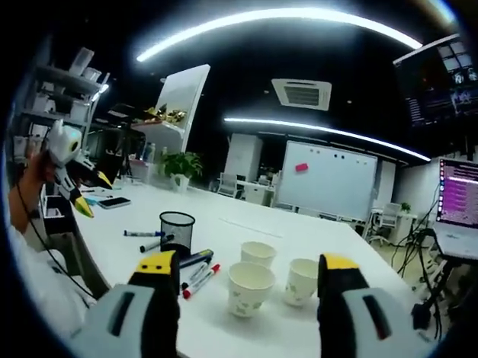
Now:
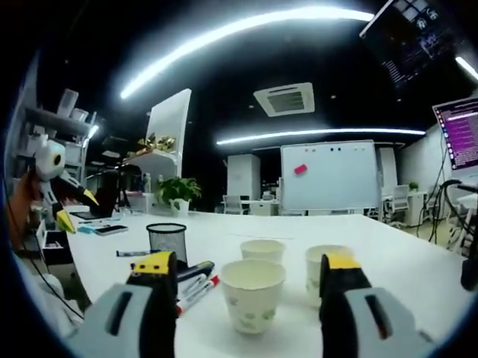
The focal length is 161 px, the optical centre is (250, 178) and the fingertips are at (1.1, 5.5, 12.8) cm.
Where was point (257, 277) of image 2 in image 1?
[253, 277]
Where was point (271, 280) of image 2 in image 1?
[265, 283]
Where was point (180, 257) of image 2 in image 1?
[186, 246]
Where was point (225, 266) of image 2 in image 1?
[232, 266]
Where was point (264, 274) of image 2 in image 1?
[259, 276]
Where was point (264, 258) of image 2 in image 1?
[260, 263]
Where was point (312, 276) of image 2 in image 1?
[291, 281]
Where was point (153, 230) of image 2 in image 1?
[166, 221]
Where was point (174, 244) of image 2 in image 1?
[183, 235]
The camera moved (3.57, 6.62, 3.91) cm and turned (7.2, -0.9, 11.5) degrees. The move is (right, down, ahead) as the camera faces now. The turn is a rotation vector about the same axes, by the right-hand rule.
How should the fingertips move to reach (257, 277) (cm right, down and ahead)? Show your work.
In image 1: (253, 277)
Lens distortion: too large to triangulate
Depth by eye ≈ 17.1 cm
Right of the camera ≈ 0.9 cm
Down from the camera ≈ 12.2 cm
From the fingertips = (right, down, depth) - fingertips = (0.9, 12.2, 17.1) - (1.1, 5.5, 12.8) = (-0.2, 6.7, 4.3) cm
Would the fingertips close on that exact spot? no
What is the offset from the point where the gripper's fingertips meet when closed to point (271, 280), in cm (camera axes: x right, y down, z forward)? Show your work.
In image 1: (265, 283)
Lens distortion: too large to triangulate
Depth by eye ≈ 16.1 cm
Right of the camera ≈ 2.5 cm
Down from the camera ≈ 12.1 cm
From the fingertips = (right, down, depth) - fingertips = (2.5, 12.1, 16.1) - (1.1, 5.5, 12.8) = (1.4, 6.6, 3.3) cm
Would the fingertips close on that exact spot? no
